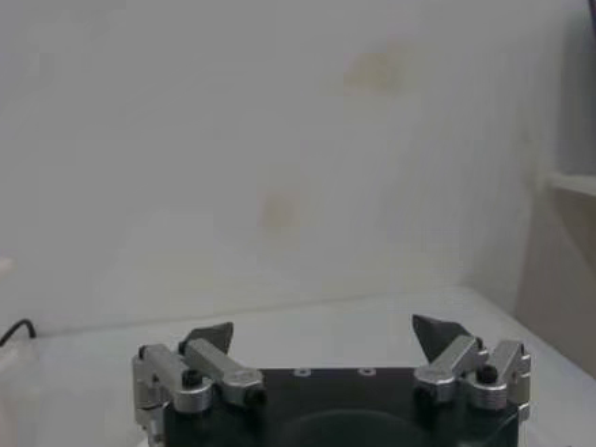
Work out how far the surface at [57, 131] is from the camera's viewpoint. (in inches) 22.0 inches.
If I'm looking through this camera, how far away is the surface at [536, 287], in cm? The surface at [536, 287] sits about 70.1 centimeters away.
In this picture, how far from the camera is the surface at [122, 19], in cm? Roughly 54.2 centimeters from the viewpoint.
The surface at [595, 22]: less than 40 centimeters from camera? No
